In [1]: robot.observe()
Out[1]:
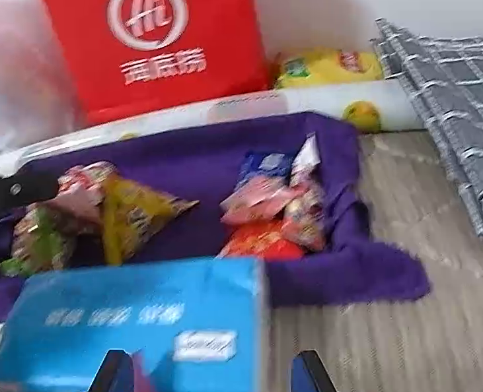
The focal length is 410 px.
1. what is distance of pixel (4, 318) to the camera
approximately 0.275 meters
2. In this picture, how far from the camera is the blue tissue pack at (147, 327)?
approximately 0.187 meters
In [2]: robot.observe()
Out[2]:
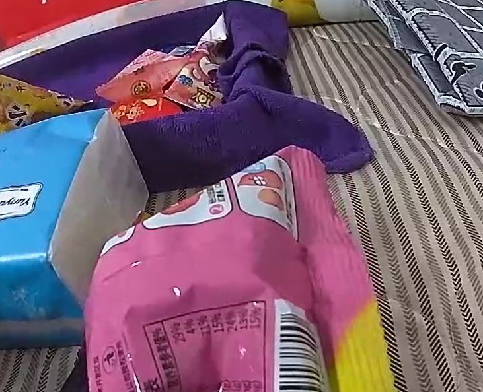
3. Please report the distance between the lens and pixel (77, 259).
approximately 0.115 meters
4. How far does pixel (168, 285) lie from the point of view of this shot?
approximately 0.080 meters
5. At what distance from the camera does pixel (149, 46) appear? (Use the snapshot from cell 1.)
approximately 0.428 meters
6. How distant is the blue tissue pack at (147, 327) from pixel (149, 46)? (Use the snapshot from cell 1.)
approximately 0.339 meters
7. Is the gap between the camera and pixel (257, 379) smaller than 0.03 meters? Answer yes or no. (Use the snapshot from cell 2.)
no
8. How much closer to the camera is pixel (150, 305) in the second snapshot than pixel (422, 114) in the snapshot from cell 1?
0.298 meters
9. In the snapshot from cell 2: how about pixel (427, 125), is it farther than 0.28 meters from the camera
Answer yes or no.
no
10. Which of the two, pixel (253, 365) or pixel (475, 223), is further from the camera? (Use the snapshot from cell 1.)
pixel (475, 223)
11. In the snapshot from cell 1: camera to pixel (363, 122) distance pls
approximately 0.406 meters
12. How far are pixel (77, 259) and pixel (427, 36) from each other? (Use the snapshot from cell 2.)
approximately 0.229 meters
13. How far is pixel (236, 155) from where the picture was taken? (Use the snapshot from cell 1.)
approximately 0.406 meters
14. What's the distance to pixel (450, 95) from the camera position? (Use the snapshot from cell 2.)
approximately 0.216 meters
